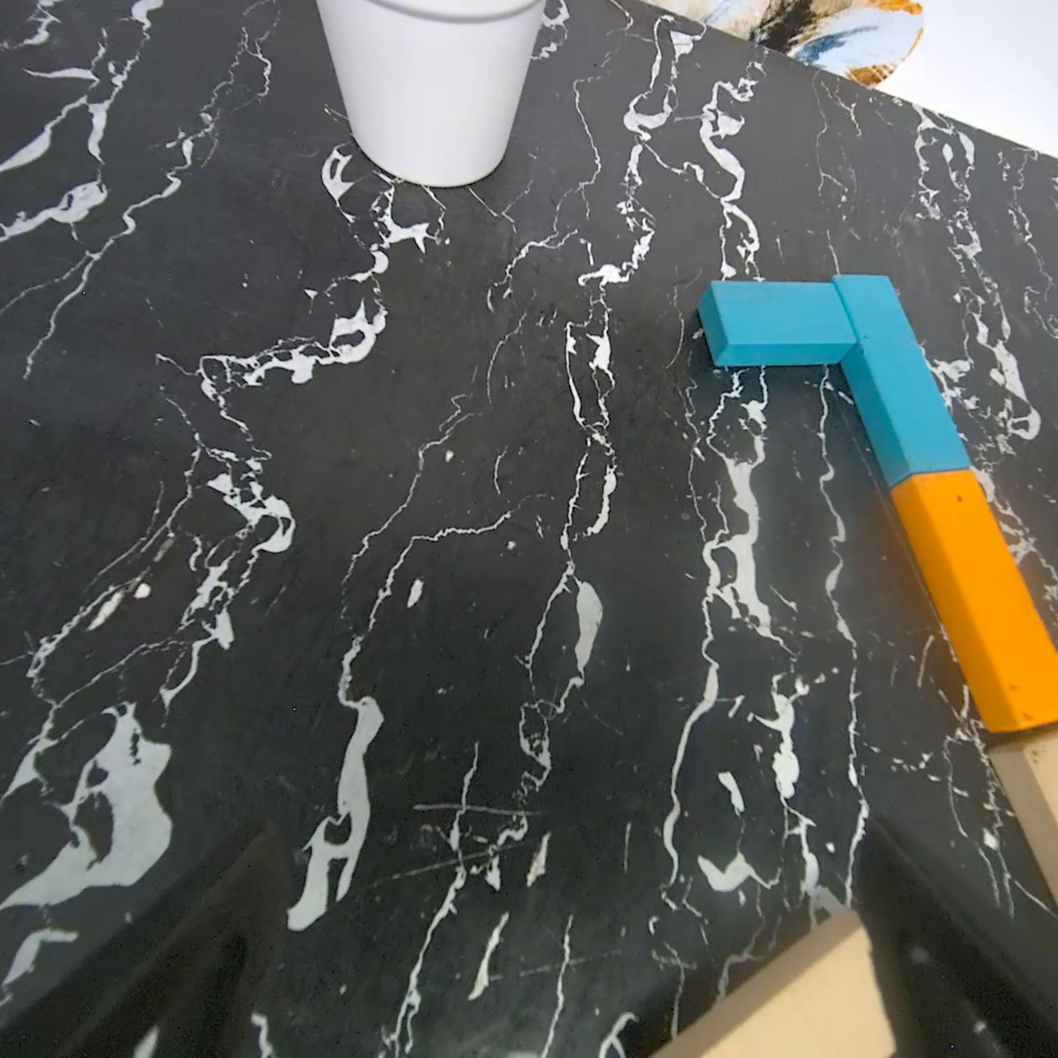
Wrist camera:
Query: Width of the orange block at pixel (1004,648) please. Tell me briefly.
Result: Something like 1.2 inches.
